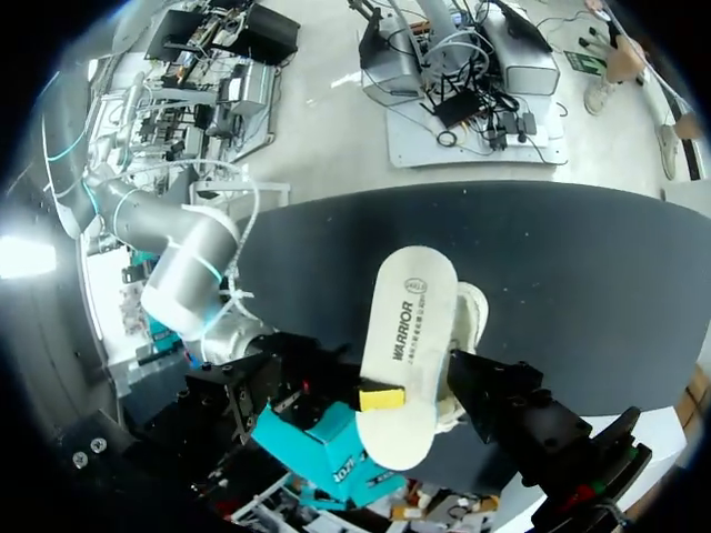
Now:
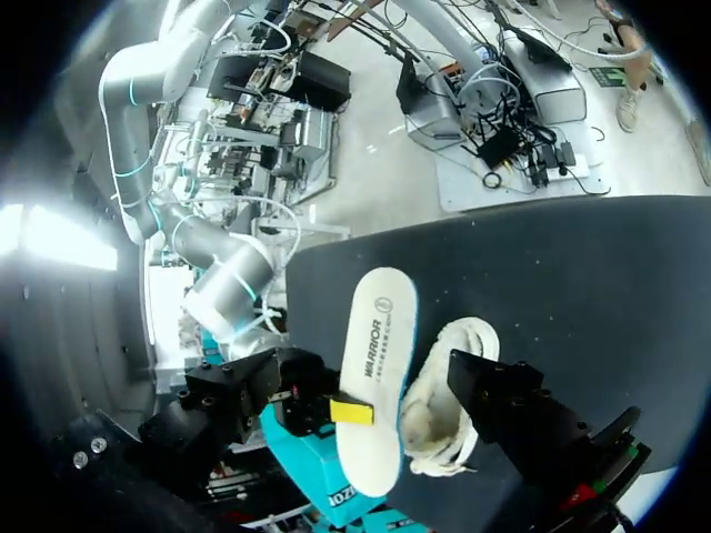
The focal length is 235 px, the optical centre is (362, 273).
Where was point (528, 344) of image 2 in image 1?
[515, 306]
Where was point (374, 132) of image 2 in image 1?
[319, 85]
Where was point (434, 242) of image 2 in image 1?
[421, 207]
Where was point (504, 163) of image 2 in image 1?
[462, 124]
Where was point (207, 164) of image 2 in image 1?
[139, 132]
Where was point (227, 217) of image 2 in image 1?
[158, 185]
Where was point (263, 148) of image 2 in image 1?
[198, 107]
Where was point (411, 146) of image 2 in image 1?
[361, 99]
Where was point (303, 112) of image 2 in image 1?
[245, 67]
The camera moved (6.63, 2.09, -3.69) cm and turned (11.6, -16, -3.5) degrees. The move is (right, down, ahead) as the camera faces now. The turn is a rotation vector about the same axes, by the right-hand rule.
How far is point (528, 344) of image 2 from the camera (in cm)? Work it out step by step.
In image 1: (515, 306)
Lens distortion: too large to triangulate
Depth ≈ 21.9 cm
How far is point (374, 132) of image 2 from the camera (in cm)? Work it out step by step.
In image 1: (319, 85)
Lens distortion: too large to triangulate
Depth ≈ 144.8 cm
